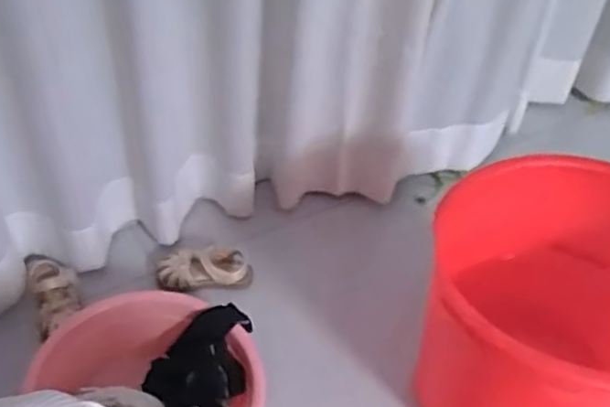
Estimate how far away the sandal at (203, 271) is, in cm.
106.6
